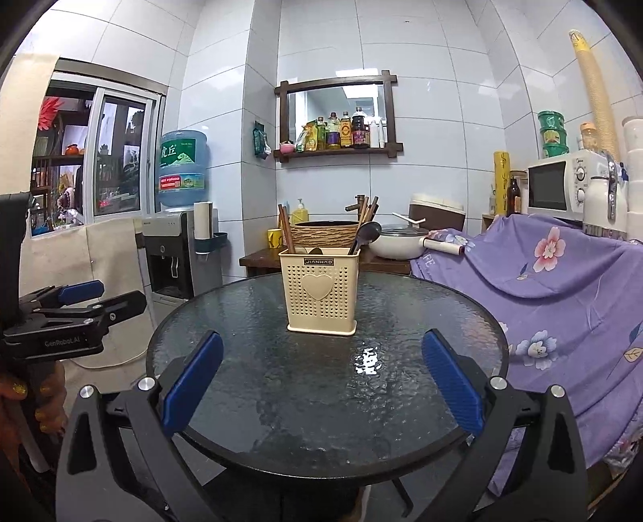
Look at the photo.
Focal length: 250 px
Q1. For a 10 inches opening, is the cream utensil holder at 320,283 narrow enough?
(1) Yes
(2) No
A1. 1

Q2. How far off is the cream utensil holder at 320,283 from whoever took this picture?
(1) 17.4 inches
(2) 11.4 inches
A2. 1

